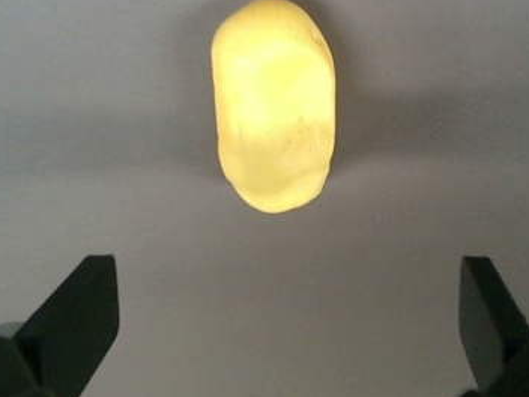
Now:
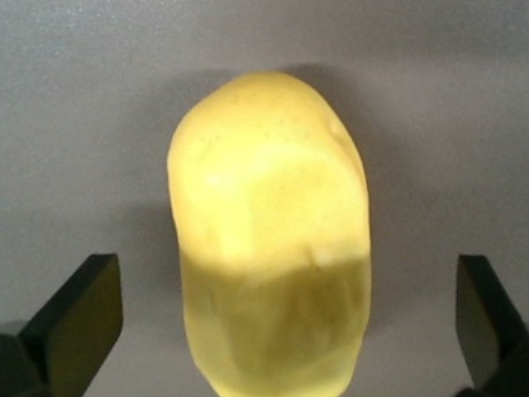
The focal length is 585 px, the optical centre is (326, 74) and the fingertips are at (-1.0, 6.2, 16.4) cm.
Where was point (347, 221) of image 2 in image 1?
[321, 92]
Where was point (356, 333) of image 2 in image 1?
[324, 159]
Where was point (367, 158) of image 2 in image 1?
[338, 56]
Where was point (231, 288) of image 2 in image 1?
[252, 131]
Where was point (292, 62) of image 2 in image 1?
out of view
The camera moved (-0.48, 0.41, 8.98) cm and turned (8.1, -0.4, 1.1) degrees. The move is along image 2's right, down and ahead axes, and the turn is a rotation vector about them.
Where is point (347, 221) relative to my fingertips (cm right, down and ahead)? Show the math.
In image 1: (321, 92)
Lens distortion: small
With the camera's turn undone = (321, 92) rotated by (-8.1, 0.4, -1.1) degrees = (326, 176)
Disparity in y = 176 - 221 = -45 px
Pixels from centre = 176 - 74 = 102 px
Depth = (focal length · move down - pixels from centre · move ahead) / disparity = (585 · 0.41 - 102 · 8.98) / (-45) = (239.85 - 915.96) / (-45) = -676.11 / (-45) = 15.0 cm
Right of the camera = (x - centre x) · depth / focal length = (347 - 326) · 15.0 / 585 = 0.5 cm
Down from the camera = (y - centre y) · depth / focal length = (221 - 74) · 15.0 / 585 = 3.8 cm
Offset = (right, down, depth) - fingertips = (0.5, 3.8, 15.0) - (-1.0, 6.2, 16.4) = (1.5, -2.4, -1.4) cm
If I closed now, would that point be between the fingertips? no
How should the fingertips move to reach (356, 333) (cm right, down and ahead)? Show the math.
In image 1: (324, 159)
Lens distortion: small
With the camera's turn undone = (324, 159) rotated by (-8.1, 0.4, -1.1) degrees = (331, 246)
Disparity in y = 246 - 333 = -87 px
Pixels from centre = 246 - 74 = 172 px
Depth = (focal length · move down - pixels from centre · move ahead) / disparity = (585 · 0.41 - 172 · 8.98) / (-87) = (239.85 - 1544.56) / (-87) = -1304.71 / (-87) = 15.0 cm
Right of the camera = (x - centre x) · depth / focal length = (356 - 326) · 15.0 / 585 = 0.8 cm
Down from the camera = (y - centre y) · depth / focal length = (333 - 74) · 15.0 / 585 = 6.6 cm
Offset = (right, down, depth) - fingertips = (0.8, 6.6, 15.0) - (-1.0, 6.2, 16.4) = (1.8, 0.4, -1.4) cm
If I closed now, would that point be between the fingertips? yes
